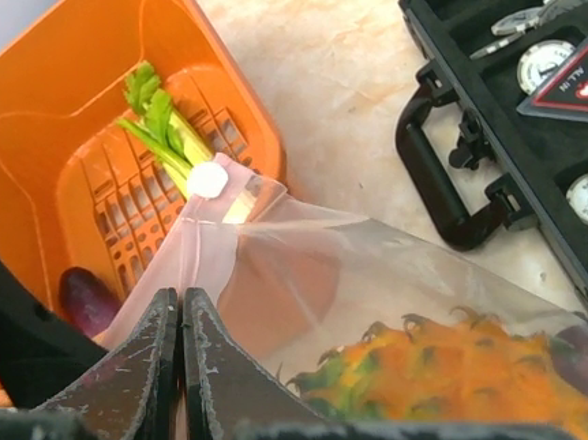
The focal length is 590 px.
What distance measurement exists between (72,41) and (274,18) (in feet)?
0.742

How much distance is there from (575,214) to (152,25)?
0.420m

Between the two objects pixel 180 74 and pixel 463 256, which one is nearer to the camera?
pixel 463 256

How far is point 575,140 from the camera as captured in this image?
41.3 centimetres

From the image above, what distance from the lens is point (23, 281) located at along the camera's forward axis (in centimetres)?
49.6

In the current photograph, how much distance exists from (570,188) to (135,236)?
0.368m

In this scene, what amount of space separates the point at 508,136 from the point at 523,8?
0.130 m

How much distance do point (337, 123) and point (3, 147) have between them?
0.344 metres

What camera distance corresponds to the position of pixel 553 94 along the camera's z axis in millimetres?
426

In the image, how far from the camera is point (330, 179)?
1.733ft

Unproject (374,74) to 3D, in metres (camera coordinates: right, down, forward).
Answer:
(0.072, -0.135, 0.565)

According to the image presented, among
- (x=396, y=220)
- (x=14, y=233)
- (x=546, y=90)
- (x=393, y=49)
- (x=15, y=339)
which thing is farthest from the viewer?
(x=393, y=49)

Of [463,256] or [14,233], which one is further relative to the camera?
[14,233]

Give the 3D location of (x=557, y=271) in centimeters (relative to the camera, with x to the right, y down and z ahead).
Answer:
(17.0, 3.4, 41.8)

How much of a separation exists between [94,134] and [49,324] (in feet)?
1.607

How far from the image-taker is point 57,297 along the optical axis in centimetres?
52.3

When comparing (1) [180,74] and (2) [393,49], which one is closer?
(2) [393,49]

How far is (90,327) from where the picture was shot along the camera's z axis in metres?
0.482

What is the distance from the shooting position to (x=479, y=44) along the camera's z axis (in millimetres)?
486

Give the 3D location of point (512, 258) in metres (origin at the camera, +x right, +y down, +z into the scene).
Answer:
(0.147, 0.026, 0.435)

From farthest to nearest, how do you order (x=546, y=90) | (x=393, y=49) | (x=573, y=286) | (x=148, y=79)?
(x=148, y=79), (x=393, y=49), (x=546, y=90), (x=573, y=286)

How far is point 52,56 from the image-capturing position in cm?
57.3

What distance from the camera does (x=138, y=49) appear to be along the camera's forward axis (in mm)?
612
